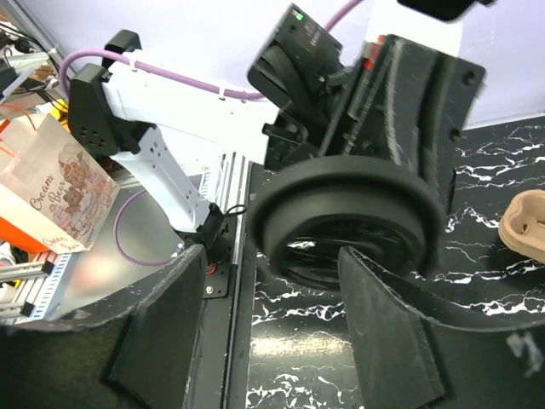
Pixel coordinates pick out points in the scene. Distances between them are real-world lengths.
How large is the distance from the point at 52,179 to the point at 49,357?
0.828 m

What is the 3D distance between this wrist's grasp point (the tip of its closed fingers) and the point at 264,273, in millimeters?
519

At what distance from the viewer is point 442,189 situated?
0.174 m

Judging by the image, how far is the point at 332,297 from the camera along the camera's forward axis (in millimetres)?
587

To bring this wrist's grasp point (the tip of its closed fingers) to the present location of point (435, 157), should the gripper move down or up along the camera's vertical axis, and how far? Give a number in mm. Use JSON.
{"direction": "up", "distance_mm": 46}

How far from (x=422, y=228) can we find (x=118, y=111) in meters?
0.354

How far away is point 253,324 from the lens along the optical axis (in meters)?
0.601

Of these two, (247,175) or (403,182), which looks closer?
(403,182)

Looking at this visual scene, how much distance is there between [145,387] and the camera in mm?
80

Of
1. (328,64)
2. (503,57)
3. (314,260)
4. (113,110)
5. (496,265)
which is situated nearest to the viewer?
(314,260)

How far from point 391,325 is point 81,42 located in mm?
835

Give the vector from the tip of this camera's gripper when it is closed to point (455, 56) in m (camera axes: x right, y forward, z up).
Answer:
(0.101, 0.033, 0.103)

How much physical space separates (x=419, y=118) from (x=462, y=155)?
23.04 inches

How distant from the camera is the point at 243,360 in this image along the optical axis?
22.35 inches

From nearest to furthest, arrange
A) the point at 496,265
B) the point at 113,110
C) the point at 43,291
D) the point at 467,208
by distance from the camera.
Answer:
the point at 113,110 < the point at 496,265 < the point at 467,208 < the point at 43,291

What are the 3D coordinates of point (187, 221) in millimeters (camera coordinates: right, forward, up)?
(-147, 556, -23)

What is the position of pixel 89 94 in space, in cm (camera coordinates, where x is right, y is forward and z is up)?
(-19.5, 34.6, 11.9)

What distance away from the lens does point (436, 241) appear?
14.6cm

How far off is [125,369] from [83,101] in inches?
14.45

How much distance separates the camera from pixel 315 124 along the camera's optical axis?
29.8 centimetres

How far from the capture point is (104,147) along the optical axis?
16.06 inches

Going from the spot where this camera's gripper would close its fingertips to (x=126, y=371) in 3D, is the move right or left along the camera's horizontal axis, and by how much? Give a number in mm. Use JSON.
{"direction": "left", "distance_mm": 30}

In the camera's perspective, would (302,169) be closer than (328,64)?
Yes

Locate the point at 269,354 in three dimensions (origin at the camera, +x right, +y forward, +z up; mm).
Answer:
(-11, 561, -246)

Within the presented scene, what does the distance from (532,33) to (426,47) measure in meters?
0.639

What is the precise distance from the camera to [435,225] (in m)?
0.140

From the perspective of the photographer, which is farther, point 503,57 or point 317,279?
point 503,57
